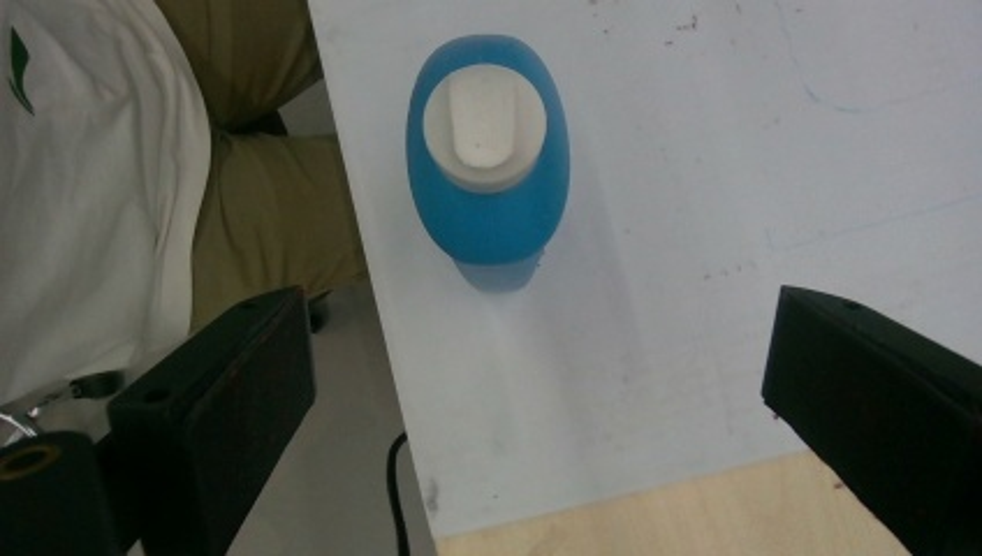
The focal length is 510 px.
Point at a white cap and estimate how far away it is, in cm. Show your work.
Location: (485, 110)
Endpoints: (485, 66), (485, 191)
Size in the image = 191 - 66 = 125 px
Actual size ~ 3.2 cm
Depth = focal length * actual size / size in the image = 510 * 3.2 / 125 = 13.1 cm
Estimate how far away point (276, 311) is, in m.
0.083
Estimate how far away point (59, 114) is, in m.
0.337
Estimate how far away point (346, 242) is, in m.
0.454
